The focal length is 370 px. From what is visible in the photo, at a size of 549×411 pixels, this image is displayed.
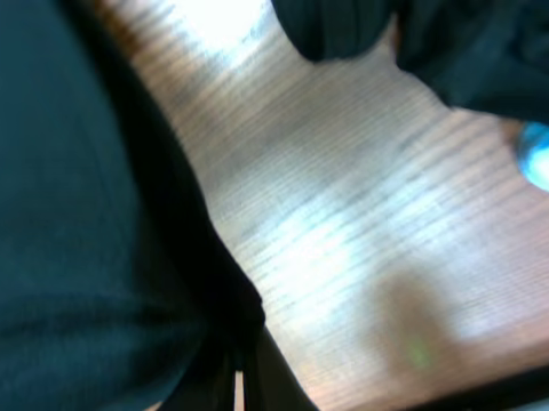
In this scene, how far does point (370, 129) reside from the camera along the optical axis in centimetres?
19.9

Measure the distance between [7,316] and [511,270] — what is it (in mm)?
309

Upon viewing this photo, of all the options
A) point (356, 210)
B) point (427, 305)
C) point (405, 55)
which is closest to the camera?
point (405, 55)

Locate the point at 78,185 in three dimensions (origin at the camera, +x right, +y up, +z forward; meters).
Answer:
(-0.109, 0.011, 0.195)

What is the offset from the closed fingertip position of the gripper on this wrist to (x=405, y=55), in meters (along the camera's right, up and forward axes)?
(0.063, 0.097, 0.064)

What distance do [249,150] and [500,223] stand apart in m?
0.150

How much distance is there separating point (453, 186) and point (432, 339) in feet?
0.387

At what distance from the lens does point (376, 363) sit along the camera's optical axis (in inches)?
11.08

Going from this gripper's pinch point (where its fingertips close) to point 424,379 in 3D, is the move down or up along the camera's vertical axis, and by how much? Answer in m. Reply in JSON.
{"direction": "down", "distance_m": 0.096}

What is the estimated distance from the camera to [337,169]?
210 mm

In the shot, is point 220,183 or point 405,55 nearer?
point 405,55

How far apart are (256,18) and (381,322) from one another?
0.678 feet

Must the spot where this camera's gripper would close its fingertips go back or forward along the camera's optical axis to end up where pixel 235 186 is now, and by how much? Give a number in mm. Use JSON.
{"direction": "forward", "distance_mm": 121}

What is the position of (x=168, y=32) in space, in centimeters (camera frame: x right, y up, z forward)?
(-5.2, 8.5, 17.7)

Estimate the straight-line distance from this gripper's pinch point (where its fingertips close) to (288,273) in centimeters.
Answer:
15.1

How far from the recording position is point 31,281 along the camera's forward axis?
0.208 metres

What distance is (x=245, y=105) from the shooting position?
193 millimetres

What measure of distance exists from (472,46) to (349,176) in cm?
8.5

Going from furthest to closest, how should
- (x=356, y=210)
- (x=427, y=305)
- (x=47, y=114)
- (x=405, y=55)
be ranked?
(x=427, y=305)
(x=356, y=210)
(x=47, y=114)
(x=405, y=55)

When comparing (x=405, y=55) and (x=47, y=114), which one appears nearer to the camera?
(x=405, y=55)

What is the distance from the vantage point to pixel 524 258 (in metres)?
0.237

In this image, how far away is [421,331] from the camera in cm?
26.6

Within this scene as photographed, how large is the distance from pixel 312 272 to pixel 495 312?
0.124 m

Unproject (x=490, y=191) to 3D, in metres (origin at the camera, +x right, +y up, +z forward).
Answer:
(0.118, 0.008, 0.216)

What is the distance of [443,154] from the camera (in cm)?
20.6

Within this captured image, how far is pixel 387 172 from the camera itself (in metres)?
0.211

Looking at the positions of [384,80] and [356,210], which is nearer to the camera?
[384,80]
